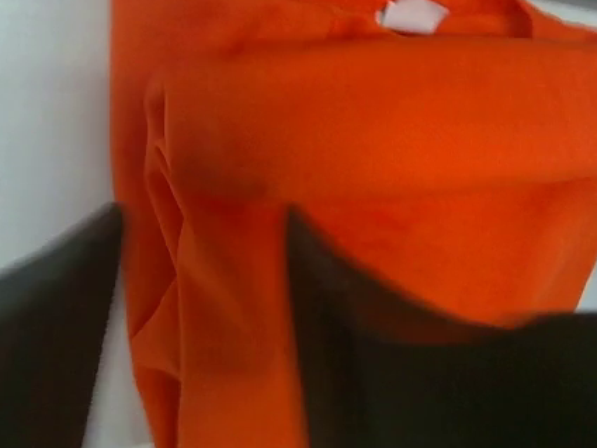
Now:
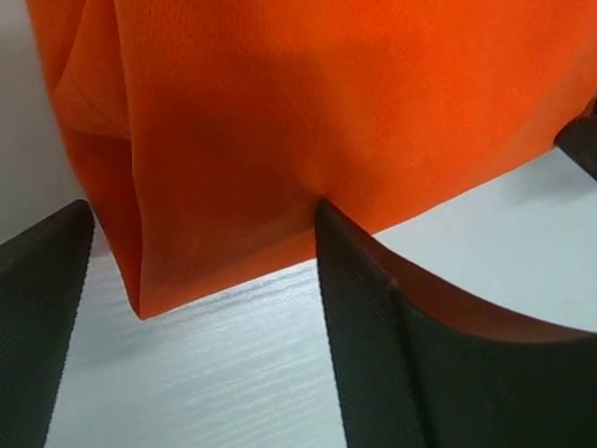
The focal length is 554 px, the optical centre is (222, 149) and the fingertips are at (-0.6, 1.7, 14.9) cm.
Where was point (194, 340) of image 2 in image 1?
out of view
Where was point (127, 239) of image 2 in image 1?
[162, 443]
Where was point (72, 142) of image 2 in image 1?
[139, 373]
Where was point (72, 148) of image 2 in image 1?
[139, 376]
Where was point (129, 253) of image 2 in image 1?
out of view
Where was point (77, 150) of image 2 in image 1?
[142, 379]
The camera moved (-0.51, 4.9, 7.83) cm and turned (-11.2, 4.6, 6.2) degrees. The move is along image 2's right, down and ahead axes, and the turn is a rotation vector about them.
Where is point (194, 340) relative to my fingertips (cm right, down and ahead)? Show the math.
Match in image 1: out of view, so can't triangulate
Depth by eye: about 18.4 cm
Right of the camera = (x - centre x) * depth / focal length = (194 - 222) * 18.4 / 554 = -0.9 cm
Down from the camera = (y - centre y) * depth / focal length = (340 - 149) * 18.4 / 554 = 6.3 cm
Offset = (right, down, depth) - fingertips = (-0.9, 6.3, 18.4) - (-0.6, 1.7, 14.9) = (-0.3, 4.6, 3.5) cm
Would the fingertips close on that exact spot? no
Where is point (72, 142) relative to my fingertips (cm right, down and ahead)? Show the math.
Match in image 1: (139, 373)
Lens distortion: small
Without the rotation = (139, 373) rotated by (11.2, -4.6, -6.2) degrees = (117, 267)
Parallax in y = 267 - 142 = 125 px
Pixels from centre = 267 - 149 = 118 px
Depth = (focal length * move down - pixels from centre * move ahead) / parallax = (554 * 4.9 - 118 * 7.83) / 125 = (2714.6 - 923.94) / 125 = 1790.66 / 125 = 14.3 cm
Right of the camera = (x - centre x) * depth / focal length = (72 - 222) * 14.3 / 554 = -3.9 cm
Down from the camera = (y - centre y) * depth / focal length = (142 - 149) * 14.3 / 554 = -0.2 cm
Offset = (right, down, depth) - fingertips = (-3.9, -0.2, 14.3) - (-0.6, 1.7, 14.9) = (-3.3, -1.9, -0.6) cm
Would the fingertips close on that exact spot? maybe
